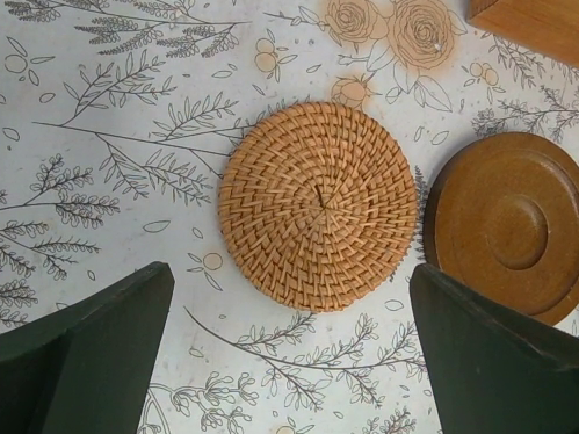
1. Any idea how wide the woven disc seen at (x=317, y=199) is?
3.8 inches
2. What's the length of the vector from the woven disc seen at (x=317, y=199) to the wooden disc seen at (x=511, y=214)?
4.4 inches
